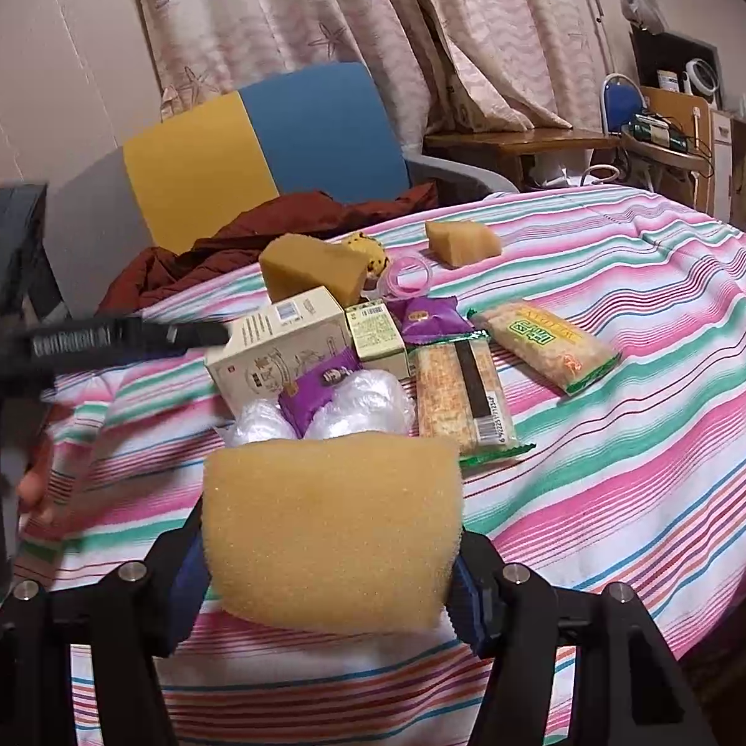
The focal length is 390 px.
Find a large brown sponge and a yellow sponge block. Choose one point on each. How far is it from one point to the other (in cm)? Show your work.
Large brown sponge: at (311, 268), depth: about 30.5 cm
Yellow sponge block: at (333, 533), depth: about 8.6 cm
Offset in the image plane: about 13.7 cm
Depth offset = 30.5 - 8.6 = 21.9 cm
Total distance = sqrt(offset in the image plane^2 + depth offset^2) = sqrt(13.7^2 + 21.9^2) = 25.8 cm
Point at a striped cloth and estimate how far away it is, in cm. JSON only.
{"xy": [635, 445], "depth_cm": 15.4}
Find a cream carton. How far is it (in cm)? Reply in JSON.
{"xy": [286, 349], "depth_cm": 24.0}
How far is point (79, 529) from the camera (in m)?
0.23
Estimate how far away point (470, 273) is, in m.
0.35
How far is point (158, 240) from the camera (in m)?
0.97
